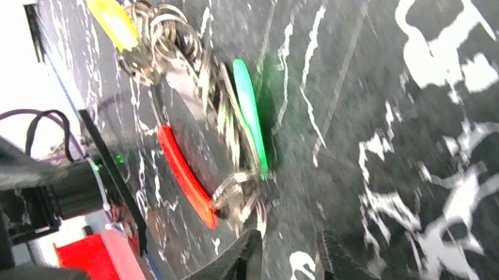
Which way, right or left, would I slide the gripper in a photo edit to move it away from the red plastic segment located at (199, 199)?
Right.

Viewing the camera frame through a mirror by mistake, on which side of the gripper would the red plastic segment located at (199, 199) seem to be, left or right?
Right.

